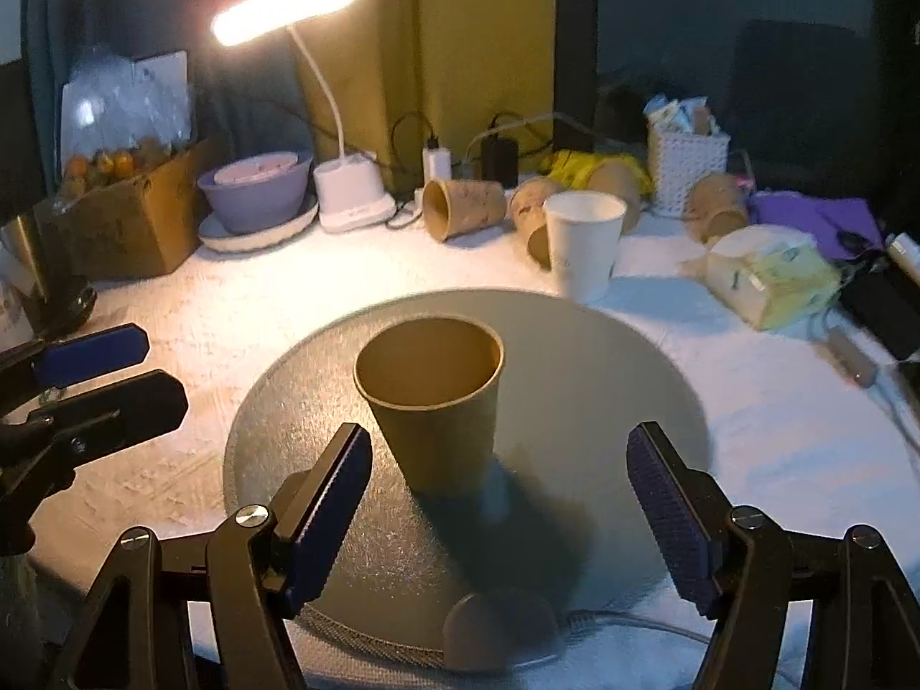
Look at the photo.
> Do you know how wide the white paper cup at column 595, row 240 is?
5.8 cm
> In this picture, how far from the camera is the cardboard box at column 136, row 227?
39.1 cm
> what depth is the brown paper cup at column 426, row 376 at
23.2 cm
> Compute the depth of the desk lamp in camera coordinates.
55.1 cm
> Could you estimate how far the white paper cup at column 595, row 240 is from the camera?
35.0 cm
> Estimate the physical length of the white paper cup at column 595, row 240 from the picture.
10.1 cm
